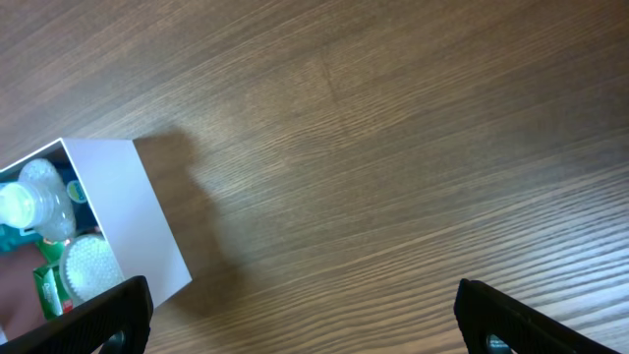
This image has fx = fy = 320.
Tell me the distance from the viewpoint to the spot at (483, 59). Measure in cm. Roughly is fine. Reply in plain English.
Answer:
Estimated at 31 centimetres.
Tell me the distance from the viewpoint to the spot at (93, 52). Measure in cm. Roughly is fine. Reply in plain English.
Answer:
Estimated at 39 centimetres.
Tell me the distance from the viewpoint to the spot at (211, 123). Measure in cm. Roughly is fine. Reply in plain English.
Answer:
Estimated at 37 centimetres.
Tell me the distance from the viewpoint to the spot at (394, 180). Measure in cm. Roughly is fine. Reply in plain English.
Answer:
Estimated at 34 centimetres.
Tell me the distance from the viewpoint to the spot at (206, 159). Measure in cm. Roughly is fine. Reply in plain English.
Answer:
Estimated at 37 centimetres.
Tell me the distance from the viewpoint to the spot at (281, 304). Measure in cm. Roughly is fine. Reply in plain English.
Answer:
Estimated at 37 centimetres.
